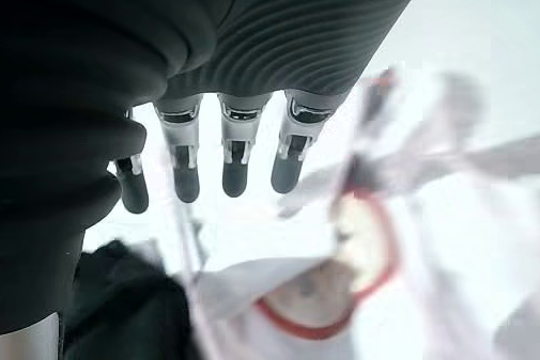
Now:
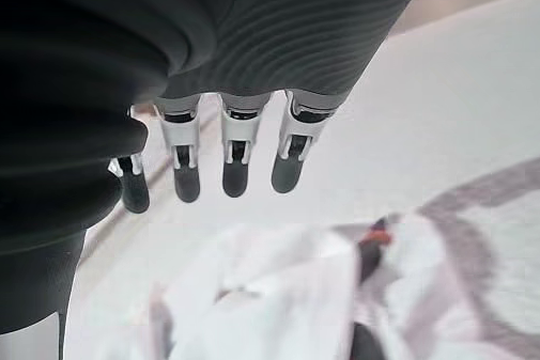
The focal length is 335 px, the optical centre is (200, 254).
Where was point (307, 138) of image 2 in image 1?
on the gripper
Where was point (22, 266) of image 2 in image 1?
on the gripper
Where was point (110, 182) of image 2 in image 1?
on the gripper
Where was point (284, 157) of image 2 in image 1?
on the gripper
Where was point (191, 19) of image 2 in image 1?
on the gripper
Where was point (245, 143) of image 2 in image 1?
on the gripper
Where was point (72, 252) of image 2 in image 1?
on the gripper
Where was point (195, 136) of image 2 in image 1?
on the gripper
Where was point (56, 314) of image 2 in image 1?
on the gripper
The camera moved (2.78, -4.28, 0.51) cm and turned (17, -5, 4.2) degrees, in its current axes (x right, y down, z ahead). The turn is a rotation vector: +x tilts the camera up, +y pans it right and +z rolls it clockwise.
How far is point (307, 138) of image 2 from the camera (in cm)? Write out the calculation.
In image 1: it moves with the camera, so can't triangulate
Depth by eye: about 14.0 cm
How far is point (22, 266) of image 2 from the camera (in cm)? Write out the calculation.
In image 1: it moves with the camera, so can't triangulate
Depth by eye: about 6.5 cm
